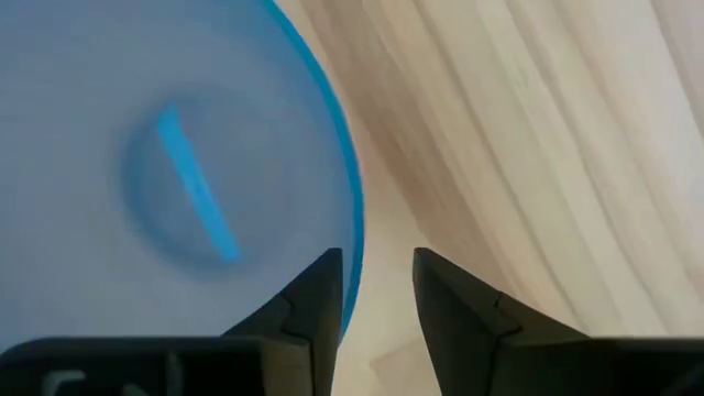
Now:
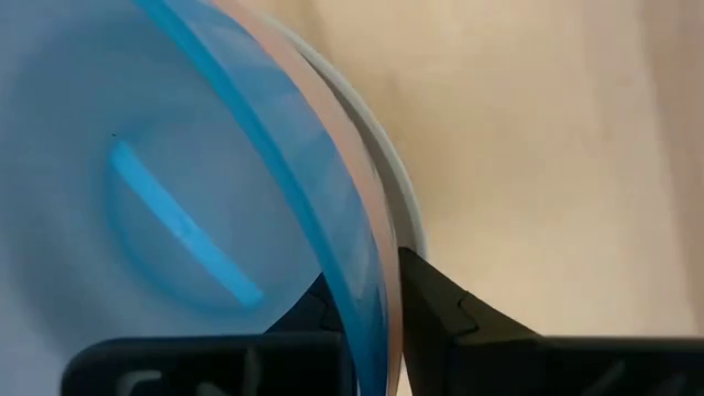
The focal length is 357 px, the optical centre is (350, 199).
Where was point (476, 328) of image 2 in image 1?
on the gripper
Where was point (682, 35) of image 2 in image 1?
[379, 55]
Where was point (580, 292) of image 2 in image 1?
[376, 249]
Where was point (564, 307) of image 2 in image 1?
[369, 264]
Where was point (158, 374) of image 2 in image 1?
on the gripper
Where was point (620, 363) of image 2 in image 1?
on the gripper
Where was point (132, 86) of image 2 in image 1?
out of view
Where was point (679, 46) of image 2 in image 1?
[380, 62]
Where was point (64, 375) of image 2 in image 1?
on the gripper
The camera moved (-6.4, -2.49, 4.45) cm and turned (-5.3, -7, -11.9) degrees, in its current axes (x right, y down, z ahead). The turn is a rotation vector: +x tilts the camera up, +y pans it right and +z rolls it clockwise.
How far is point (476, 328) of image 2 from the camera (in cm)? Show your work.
Same point in image 1: it moves with the camera, so can't triangulate
Estimated depth ≈ 6.0 cm
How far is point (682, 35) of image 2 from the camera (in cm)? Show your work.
Same point in image 1: (379, 55)
Lens distortion: small
With the camera's turn undone = (379, 55) rotated by (5.3, 7, 11.9) degrees = (460, 26)
Parallax in x = 460 - 682 = -222 px
Pixels from centre = 460 - 350 = 110 px
Depth = (focal length * move right - pixels from centre * move ahead) / parallax = (357 * (-6.4) - 110 * 4.45) / (-222) = (-2284.8 - 489.5) / (-222) = -2774.3 / (-222) = 12.5 cm
